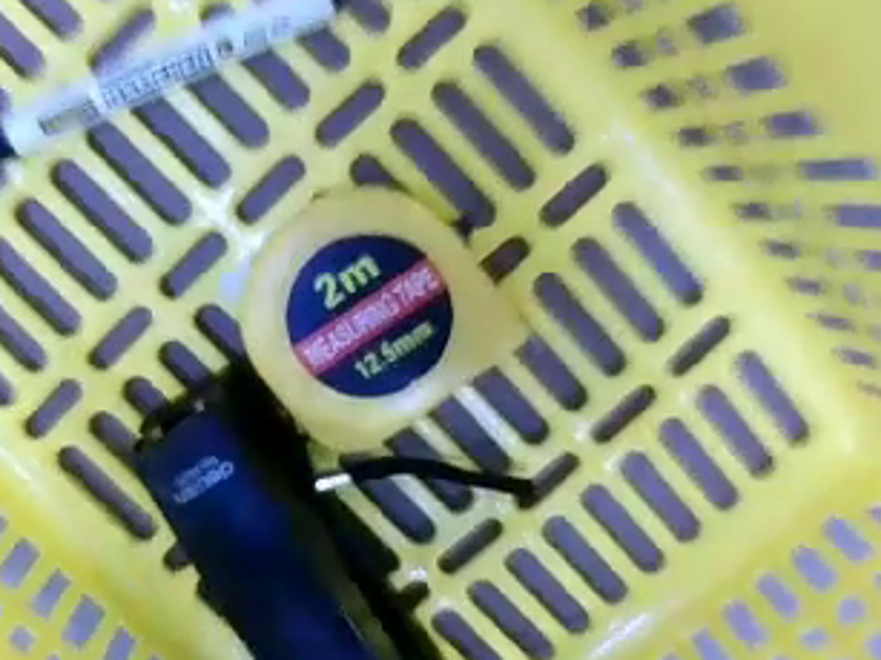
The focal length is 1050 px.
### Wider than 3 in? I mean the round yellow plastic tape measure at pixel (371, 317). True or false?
False

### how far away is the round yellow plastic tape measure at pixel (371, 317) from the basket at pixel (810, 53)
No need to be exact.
Approximately 12 cm

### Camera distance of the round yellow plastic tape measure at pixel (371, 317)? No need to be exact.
Approximately 24 cm

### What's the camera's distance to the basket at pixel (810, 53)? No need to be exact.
Approximately 15 cm

